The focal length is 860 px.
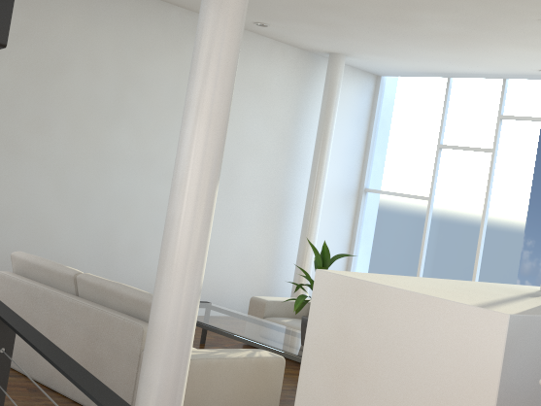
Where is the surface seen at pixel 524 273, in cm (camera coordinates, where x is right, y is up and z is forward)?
(210, -58, 738)

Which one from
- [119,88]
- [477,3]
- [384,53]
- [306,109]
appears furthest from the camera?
[306,109]

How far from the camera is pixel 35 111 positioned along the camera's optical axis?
226 inches

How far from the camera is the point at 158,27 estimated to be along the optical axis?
253 inches

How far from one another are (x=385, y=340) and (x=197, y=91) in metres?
1.05

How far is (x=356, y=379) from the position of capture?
9.84 ft

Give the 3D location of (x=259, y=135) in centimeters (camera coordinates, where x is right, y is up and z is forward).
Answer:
(-9, 58, 738)

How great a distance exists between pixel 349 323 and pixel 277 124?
15.2ft

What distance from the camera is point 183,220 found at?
2.63 m

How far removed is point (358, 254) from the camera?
8498 millimetres

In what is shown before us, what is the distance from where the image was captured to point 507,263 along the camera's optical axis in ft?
24.6

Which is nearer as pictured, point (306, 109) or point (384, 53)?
point (384, 53)

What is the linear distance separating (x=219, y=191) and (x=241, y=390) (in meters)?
3.35

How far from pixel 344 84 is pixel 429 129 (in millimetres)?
894

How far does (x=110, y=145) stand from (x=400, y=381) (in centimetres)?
384

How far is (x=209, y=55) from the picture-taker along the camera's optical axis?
2.62 metres

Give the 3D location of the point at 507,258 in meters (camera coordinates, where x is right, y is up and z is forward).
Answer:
(1.99, -0.47, 7.49)

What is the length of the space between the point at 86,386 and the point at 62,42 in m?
4.72

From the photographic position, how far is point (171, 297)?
8.63 ft

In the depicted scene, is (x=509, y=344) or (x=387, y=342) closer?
(x=509, y=344)

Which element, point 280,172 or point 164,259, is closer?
point 164,259

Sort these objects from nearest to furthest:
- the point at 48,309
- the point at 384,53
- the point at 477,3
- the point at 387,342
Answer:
the point at 387,342
the point at 48,309
the point at 477,3
the point at 384,53

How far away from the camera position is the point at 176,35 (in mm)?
6561
